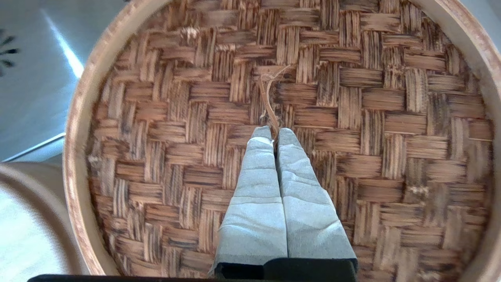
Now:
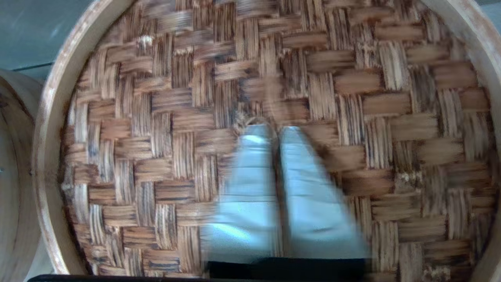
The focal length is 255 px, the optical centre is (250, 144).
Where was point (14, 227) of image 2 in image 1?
out of view
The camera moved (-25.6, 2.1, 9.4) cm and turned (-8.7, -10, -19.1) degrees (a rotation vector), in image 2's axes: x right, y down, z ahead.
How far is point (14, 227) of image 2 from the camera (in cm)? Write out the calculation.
Match in image 1: out of view, so can't triangulate
Depth: about 21.2 cm
